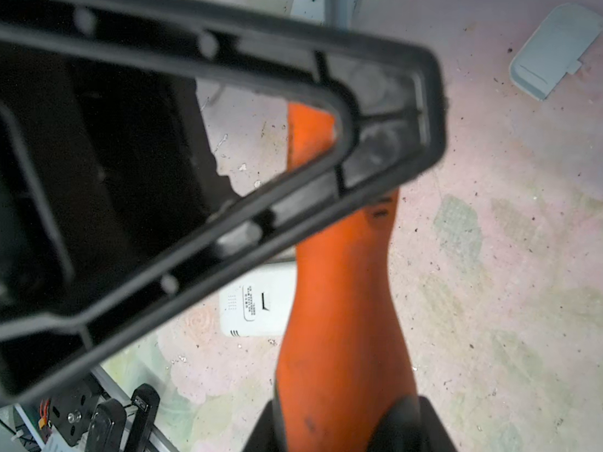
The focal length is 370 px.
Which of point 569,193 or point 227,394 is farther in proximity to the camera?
point 227,394

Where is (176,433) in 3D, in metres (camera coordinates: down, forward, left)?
(0.184, 0.381, 0.115)

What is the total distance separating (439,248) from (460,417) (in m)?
0.10

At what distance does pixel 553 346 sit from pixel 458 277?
6.7cm

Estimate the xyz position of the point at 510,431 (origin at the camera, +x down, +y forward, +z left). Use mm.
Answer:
(122, 228, -134)

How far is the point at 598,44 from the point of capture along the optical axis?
20.7 cm

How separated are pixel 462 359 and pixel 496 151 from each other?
0.440 ft

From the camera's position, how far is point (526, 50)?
228 mm

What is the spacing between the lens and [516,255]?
22.9 cm

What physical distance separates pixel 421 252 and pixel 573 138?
11.9 centimetres

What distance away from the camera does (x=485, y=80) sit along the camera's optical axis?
0.794 ft

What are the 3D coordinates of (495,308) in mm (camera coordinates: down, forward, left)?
(51, 234, -129)

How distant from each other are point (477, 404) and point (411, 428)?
20.3cm

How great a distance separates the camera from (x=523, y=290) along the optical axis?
0.23 m

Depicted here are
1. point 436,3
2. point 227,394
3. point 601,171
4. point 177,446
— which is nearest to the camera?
point 601,171

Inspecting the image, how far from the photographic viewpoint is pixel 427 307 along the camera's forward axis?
258mm

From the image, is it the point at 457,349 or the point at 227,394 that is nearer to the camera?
the point at 457,349

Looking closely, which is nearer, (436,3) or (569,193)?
(569,193)

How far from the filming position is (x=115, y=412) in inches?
14.56

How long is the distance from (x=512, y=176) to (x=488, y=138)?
0.03 meters

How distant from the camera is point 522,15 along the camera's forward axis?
9.08 inches

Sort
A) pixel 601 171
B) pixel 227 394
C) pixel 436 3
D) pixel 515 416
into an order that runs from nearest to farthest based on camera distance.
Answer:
pixel 601 171 < pixel 515 416 < pixel 436 3 < pixel 227 394

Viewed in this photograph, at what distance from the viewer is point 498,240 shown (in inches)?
9.26
